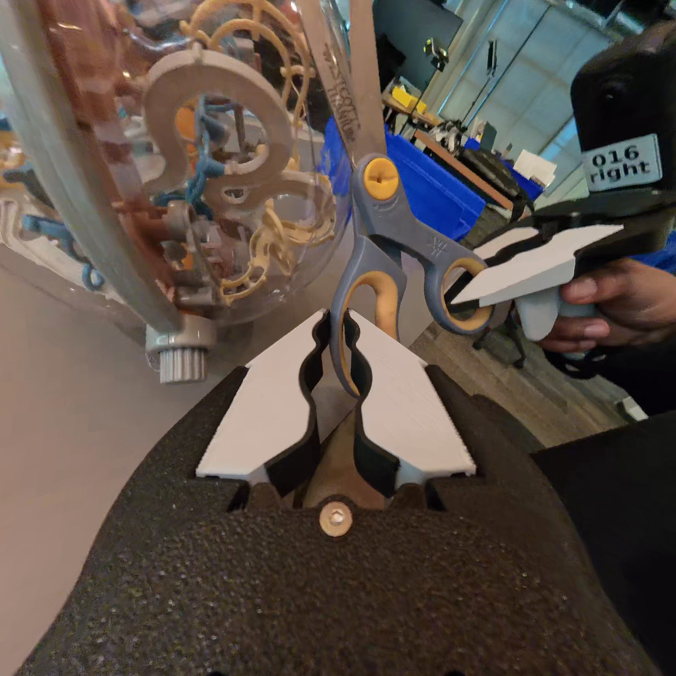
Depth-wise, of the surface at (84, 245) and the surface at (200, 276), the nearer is the surface at (84, 245).
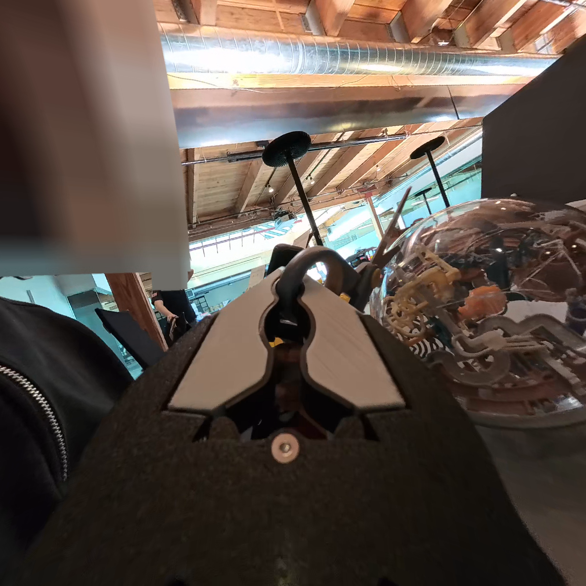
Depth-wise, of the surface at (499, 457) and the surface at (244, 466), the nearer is the surface at (244, 466).
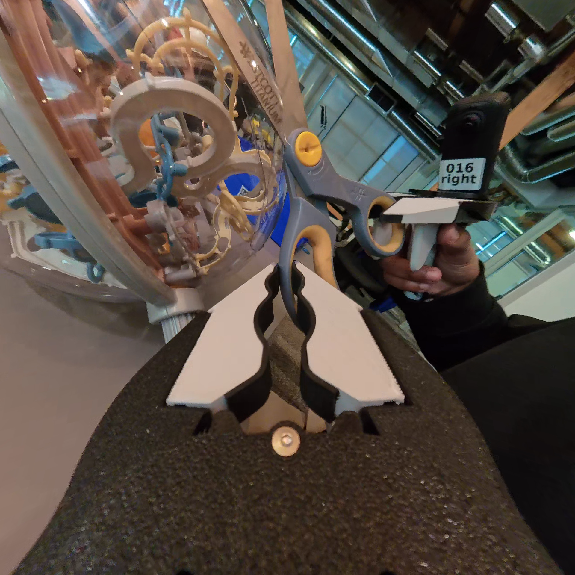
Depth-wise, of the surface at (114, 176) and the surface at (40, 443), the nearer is the surface at (114, 176).
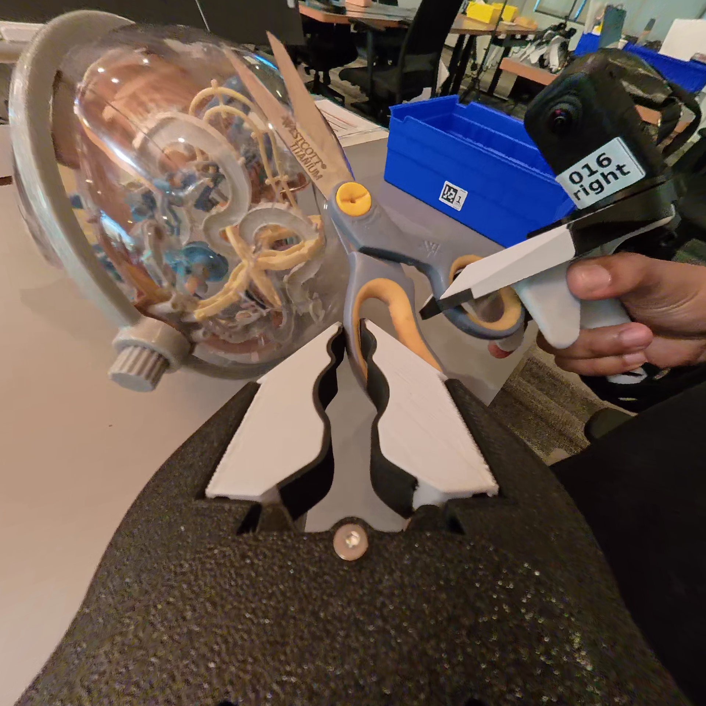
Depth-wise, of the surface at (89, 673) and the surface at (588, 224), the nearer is the surface at (89, 673).
